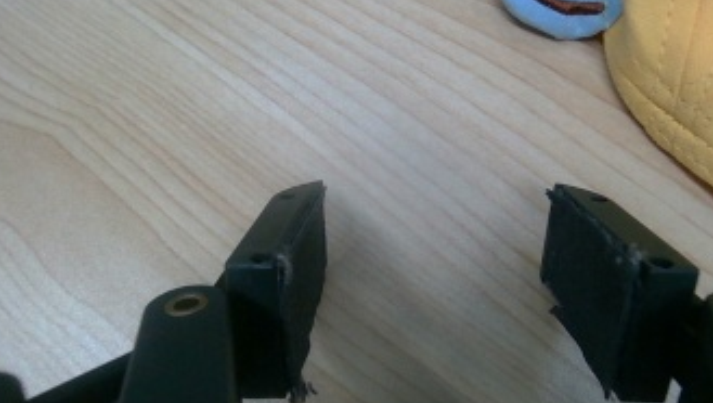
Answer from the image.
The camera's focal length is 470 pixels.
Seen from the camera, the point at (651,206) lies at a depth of 11.3 centimetres.
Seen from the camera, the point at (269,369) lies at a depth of 7.2 centimetres.
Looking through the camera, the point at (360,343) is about 10.4 centimetres away.
